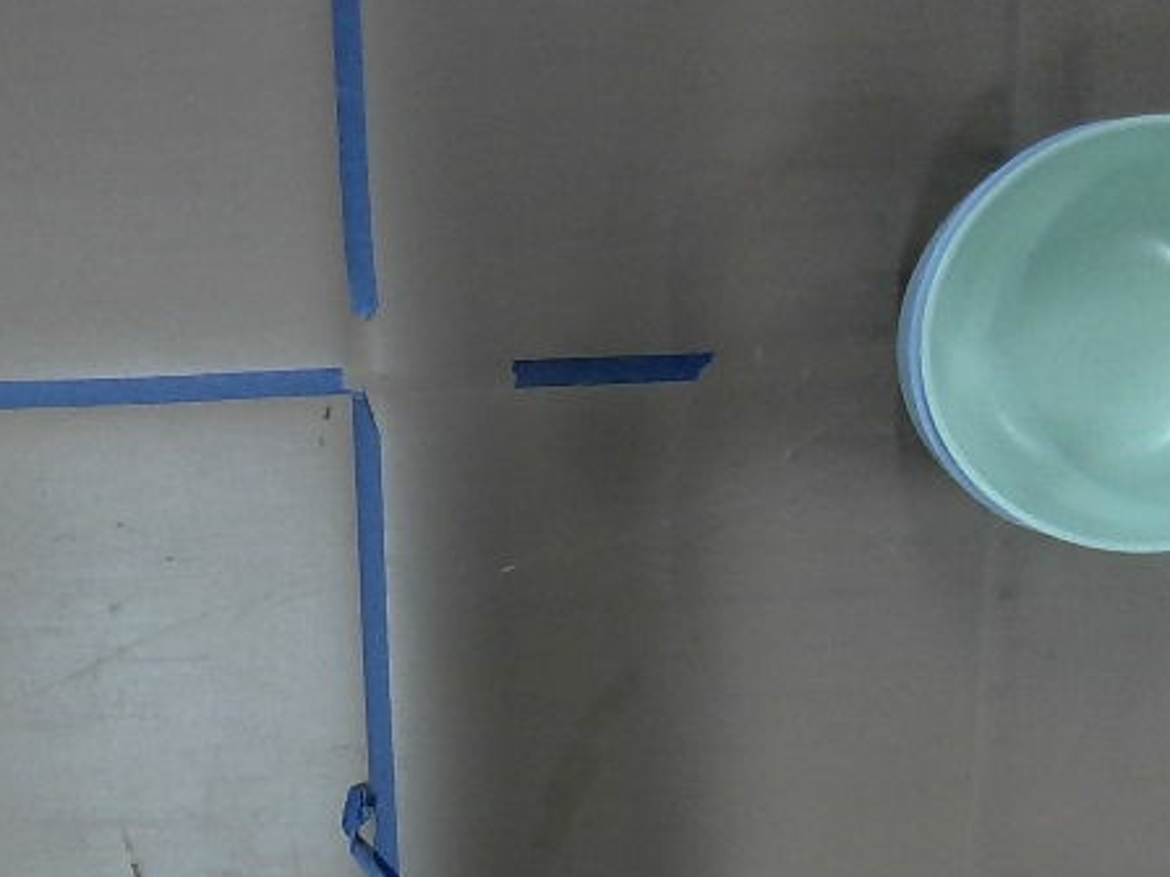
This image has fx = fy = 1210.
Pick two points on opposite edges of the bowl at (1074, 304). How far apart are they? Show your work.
Real span ≈ 13.2 cm
Edges: (1072, 129), (1072, 541)
Span in pixels = 541 − 129 = 412 px
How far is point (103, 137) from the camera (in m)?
0.435
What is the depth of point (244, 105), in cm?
43.2
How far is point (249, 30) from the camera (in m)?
0.427
